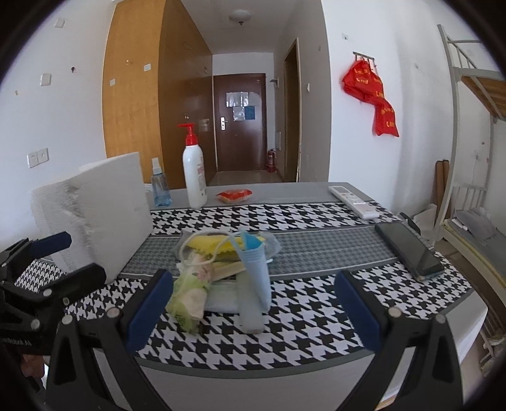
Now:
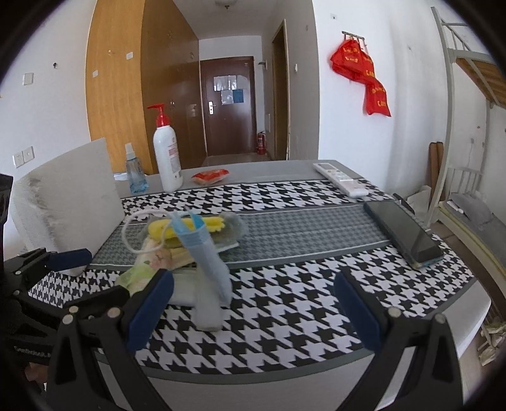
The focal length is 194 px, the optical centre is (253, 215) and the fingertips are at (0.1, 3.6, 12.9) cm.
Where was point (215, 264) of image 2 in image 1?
[266, 276]
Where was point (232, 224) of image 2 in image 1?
[267, 242]
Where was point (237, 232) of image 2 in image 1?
[271, 250]
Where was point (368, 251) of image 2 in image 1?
[379, 267]
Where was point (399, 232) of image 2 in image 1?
[406, 250]
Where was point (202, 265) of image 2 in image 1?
[256, 276]
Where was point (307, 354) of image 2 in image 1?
[334, 349]
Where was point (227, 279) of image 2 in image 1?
[269, 290]
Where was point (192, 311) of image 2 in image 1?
[235, 317]
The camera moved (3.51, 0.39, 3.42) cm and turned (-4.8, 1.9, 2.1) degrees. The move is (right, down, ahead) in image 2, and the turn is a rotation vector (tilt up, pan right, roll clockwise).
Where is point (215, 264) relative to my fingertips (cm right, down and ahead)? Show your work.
In image 1: (266, 276)
Lens distortion: small
Corrected for the turn = (266, 276) rotated by (4.8, -1.9, -2.1) degrees = (261, 258)
Shift in x = 261 - 215 = 46 px
Pixels from centre = 261 - 253 = 8 px
Depth = (focal length * move right - pixels from centre * move ahead) / shift = (194 * 3.51 - 8 * 3.42) / 46 = (680.94 - 27.36) / 46 = 653.58 / 46 = 14.2 cm
Right of the camera ~ -2.9 cm
Down from the camera ~ 3.8 cm
Offset = (right, down, depth) - fingertips = (-2.9, 3.8, 14.2) - (0.1, 3.6, 12.9) = (-3.0, 0.2, 1.3) cm
Between the fingers? maybe
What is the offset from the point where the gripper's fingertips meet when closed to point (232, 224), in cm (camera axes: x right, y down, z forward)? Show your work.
In image 1: (267, 242)
Lens distortion: small
Corrected for the turn = (267, 242) rotated by (4.8, -1.9, -2.1) degrees = (261, 225)
Shift in x = 261 - 232 = 29 px
Pixels from centre = 261 - 253 = 8 px
Depth = (focal length * move right - pixels from centre * move ahead) / shift = (194 * 3.51 - 8 * 3.42) / 29 = (680.94 - 27.36) / 29 = 653.58 / 29 = 22.5 cm
Right of the camera = (x - centre x) * depth / focal length = (232 - 253) * 22.5 / 194 = -2.4 cm
Down from the camera = (y - centre y) * depth / focal length = (224 - 215) * 22.5 / 194 = 1.0 cm
Offset = (right, down, depth) - fingertips = (-2.4, 1.0, 22.5) - (0.1, 3.6, 12.9) = (-2.5, -2.6, 9.6) cm
Between the fingers? no
